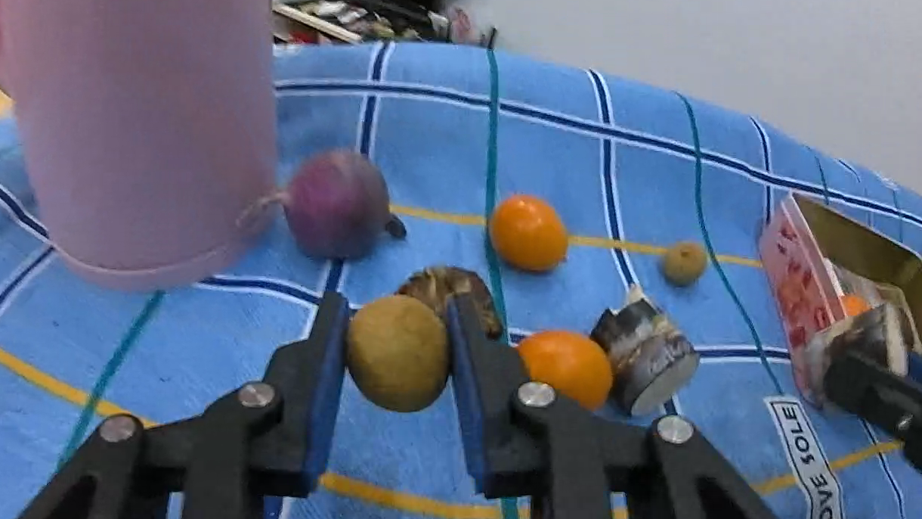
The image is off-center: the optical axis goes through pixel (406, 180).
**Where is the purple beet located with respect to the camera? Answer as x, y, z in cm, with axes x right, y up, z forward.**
(-2.7, -0.4, 20.3)

